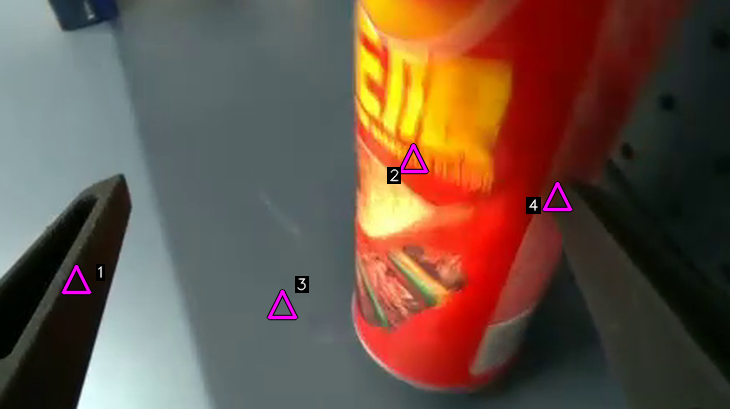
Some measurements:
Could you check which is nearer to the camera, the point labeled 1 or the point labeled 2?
The closer one is the point labeled 1.
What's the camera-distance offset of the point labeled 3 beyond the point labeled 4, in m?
By about 0.119 m.
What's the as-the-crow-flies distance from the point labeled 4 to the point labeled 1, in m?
Just about 0.097 m.
